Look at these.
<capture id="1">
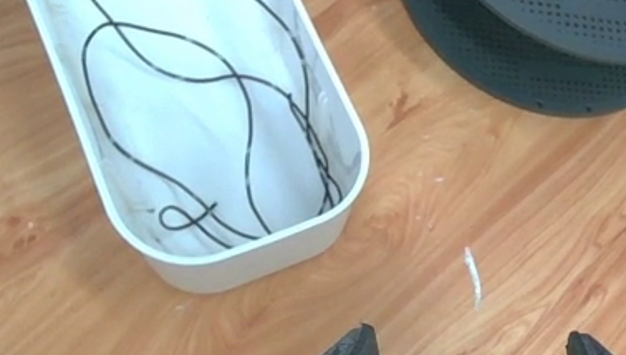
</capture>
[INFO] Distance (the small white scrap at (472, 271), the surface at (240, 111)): 14cm
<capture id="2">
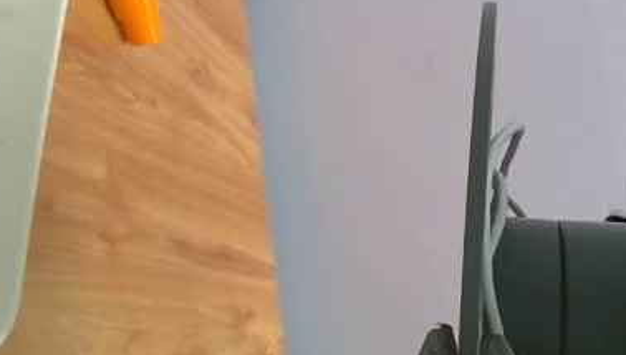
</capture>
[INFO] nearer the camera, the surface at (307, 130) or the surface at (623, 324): The surface at (623, 324)
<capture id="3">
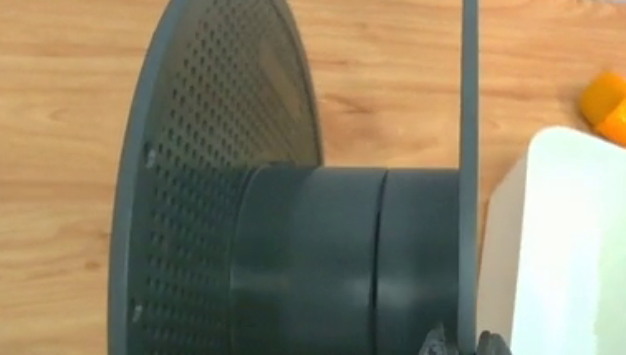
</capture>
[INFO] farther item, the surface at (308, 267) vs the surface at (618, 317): The surface at (618, 317)
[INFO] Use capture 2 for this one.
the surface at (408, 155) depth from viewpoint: 91cm
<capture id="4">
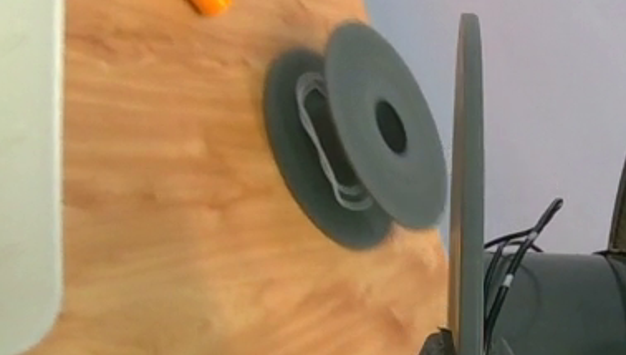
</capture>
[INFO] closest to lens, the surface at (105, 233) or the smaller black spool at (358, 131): The surface at (105, 233)
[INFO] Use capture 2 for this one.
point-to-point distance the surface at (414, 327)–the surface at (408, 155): 22cm
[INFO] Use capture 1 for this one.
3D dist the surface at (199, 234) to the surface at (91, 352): 7cm
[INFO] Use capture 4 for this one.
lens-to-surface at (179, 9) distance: 59cm
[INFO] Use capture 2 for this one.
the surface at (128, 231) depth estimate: 53cm
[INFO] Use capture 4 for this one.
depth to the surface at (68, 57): 49cm
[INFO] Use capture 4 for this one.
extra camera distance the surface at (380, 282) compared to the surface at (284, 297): 12cm
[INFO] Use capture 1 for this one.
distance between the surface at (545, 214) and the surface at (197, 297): 19cm
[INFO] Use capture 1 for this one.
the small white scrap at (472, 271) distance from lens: 37cm
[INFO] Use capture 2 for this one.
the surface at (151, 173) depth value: 58cm
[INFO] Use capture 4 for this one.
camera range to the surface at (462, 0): 89cm
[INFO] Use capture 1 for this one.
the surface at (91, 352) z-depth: 35cm
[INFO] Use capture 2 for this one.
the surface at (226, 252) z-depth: 70cm
